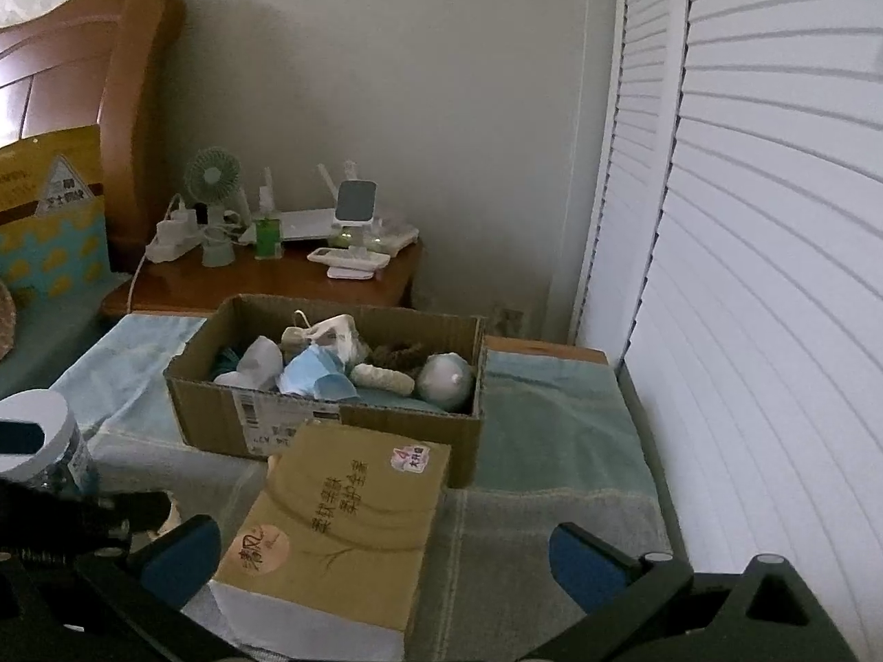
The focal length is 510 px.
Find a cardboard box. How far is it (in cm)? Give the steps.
Location: (219, 418)
Edge pixels: (169, 363), (480, 404)
Size in the image = √((480 − 169)² + (404 − 363)²) = 314 px
Real size ≈ 23.7 cm
Distance = focal length × real size ÷ size in the image = 510 × 23.7 ÷ 314 = 38.5 cm
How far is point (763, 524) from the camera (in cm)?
22.1
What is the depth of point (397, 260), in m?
0.870
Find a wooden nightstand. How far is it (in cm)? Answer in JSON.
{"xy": [169, 288], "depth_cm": 76.8}
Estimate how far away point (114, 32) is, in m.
0.704
